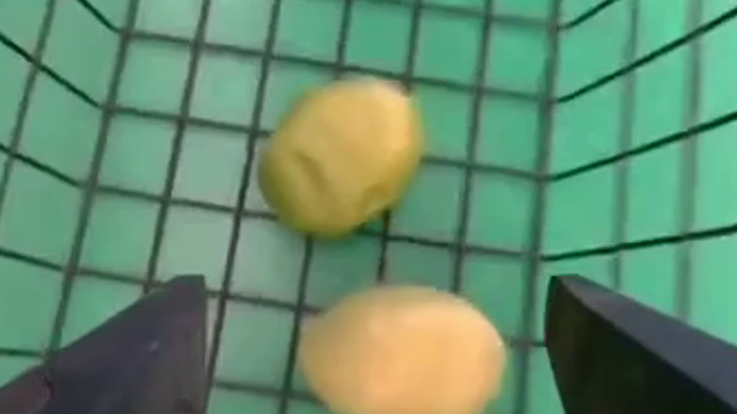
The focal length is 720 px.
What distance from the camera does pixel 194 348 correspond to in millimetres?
93

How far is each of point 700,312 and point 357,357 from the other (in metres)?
0.127

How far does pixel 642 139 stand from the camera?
26.2 centimetres

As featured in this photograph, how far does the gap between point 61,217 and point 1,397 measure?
7.34 inches

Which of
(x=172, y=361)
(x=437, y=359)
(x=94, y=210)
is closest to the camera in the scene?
(x=172, y=361)

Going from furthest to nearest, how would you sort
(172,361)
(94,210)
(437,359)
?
(94,210) → (437,359) → (172,361)

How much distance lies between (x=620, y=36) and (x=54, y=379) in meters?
0.246

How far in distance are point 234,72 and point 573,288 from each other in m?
0.178

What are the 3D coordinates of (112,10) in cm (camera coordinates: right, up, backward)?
(-9.2, 7.0, -25.3)

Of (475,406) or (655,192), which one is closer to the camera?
(475,406)

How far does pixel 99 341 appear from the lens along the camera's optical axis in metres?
0.080

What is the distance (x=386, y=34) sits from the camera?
261 millimetres

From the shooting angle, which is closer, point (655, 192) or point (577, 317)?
point (577, 317)

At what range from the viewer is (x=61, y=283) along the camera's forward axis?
235 millimetres

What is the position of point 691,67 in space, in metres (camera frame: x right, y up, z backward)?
(0.117, 0.051, -0.268)

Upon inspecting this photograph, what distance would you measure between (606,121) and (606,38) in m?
0.031

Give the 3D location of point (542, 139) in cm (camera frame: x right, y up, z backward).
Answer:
(6.0, 2.4, -25.8)

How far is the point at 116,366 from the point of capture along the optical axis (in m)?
0.074

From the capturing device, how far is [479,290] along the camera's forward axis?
24.6cm

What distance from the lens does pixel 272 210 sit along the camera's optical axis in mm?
243

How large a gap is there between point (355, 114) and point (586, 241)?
0.322ft

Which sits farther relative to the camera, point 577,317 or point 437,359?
point 437,359

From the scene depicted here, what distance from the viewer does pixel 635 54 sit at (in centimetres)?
26.7
